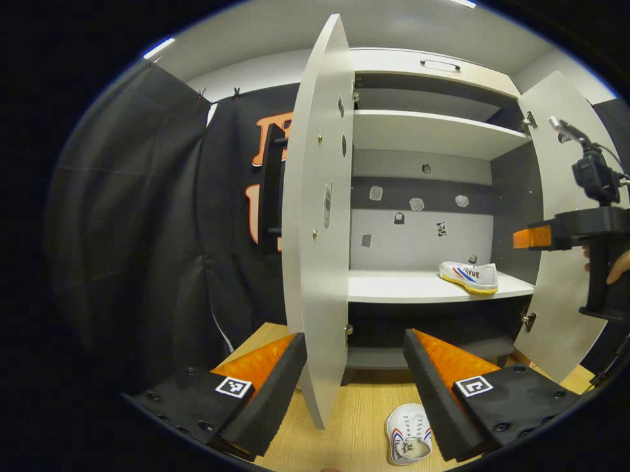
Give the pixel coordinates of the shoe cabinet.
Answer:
(434, 65)

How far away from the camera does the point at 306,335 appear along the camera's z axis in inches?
6.22

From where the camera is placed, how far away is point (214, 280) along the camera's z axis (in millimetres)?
948

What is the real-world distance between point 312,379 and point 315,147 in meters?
0.250

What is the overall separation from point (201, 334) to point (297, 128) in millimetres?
1050

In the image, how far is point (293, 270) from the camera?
15.3 cm

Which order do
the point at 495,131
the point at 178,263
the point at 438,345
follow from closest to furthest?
the point at 438,345 → the point at 495,131 → the point at 178,263

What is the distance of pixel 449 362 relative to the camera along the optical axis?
80 mm

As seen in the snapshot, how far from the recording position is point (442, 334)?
45.9cm

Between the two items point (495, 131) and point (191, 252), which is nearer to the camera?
point (495, 131)

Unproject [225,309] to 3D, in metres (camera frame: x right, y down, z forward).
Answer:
(-0.474, 0.414, 0.943)

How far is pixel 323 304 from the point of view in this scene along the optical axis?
20.9cm

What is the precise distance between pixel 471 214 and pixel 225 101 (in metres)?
1.502

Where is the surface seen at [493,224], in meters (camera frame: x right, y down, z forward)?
(0.585, -0.048, 0.511)

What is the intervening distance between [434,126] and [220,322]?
4.190 feet

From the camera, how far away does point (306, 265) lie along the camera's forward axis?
0.163 m

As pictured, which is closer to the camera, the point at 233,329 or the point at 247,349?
the point at 247,349

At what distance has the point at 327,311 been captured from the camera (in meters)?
0.230

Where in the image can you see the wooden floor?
(356, 426)
